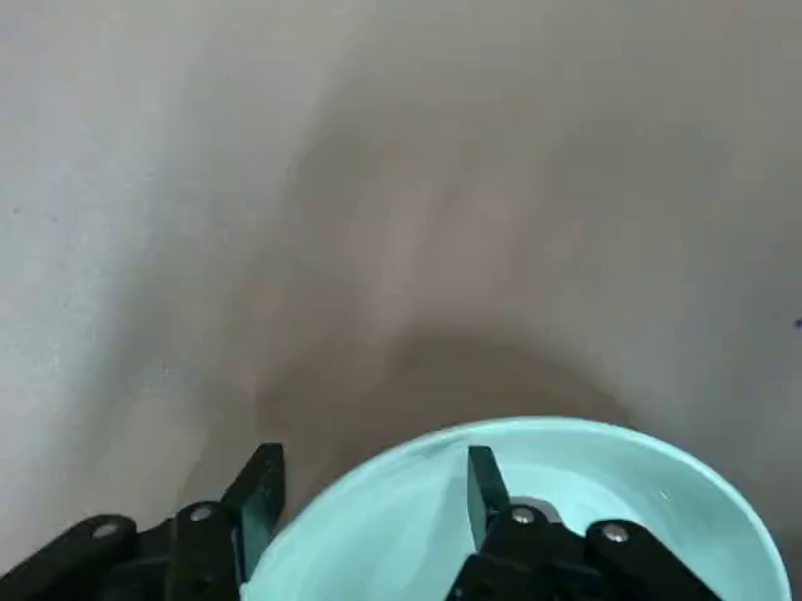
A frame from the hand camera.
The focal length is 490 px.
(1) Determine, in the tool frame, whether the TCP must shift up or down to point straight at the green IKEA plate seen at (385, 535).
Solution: down
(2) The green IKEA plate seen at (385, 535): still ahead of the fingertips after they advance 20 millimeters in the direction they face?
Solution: no
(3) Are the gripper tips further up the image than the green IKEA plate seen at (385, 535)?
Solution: yes
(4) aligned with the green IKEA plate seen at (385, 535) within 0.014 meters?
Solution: no
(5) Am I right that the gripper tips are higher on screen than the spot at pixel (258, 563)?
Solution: yes
